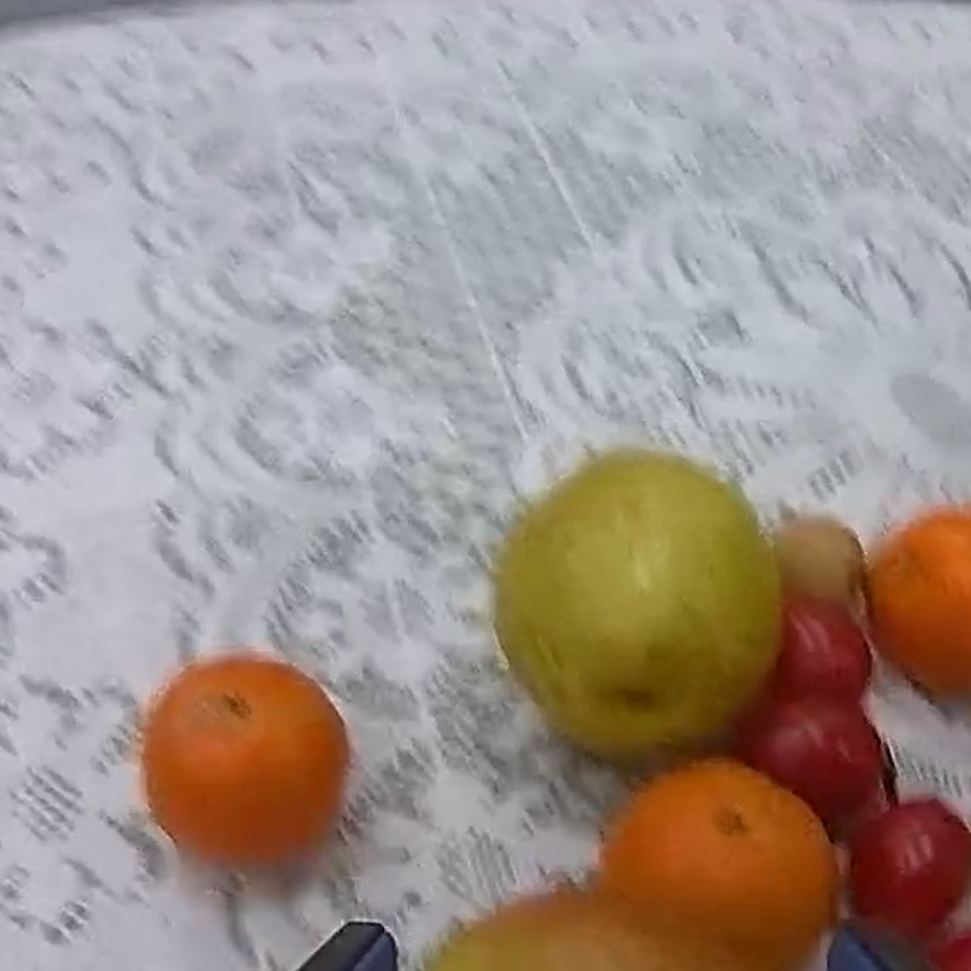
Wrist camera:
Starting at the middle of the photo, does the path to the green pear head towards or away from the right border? towards
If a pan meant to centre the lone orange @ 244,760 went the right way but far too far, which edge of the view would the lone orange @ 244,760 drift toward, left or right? right
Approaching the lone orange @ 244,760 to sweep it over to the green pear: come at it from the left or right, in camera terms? left
